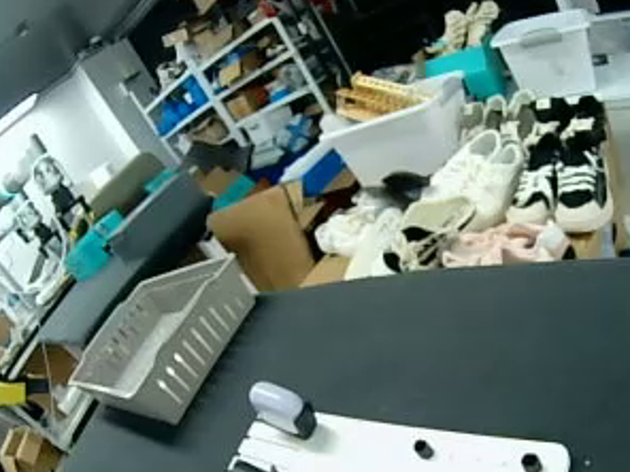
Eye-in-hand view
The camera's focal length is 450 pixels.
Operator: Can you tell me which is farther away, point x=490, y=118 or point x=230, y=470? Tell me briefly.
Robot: Of point x=490, y=118 and point x=230, y=470, the camera is farther from point x=490, y=118.
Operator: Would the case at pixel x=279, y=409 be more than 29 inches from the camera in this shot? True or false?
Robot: false
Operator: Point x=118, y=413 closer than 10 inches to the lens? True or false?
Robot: false
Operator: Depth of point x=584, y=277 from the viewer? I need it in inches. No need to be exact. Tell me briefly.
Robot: Relative to the camera, point x=584, y=277 sits at a depth of 13 inches.
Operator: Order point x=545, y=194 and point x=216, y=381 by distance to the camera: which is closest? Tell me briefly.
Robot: Of point x=545, y=194 and point x=216, y=381, the one in front from the camera's view is point x=216, y=381.
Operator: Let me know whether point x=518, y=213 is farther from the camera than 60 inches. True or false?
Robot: false
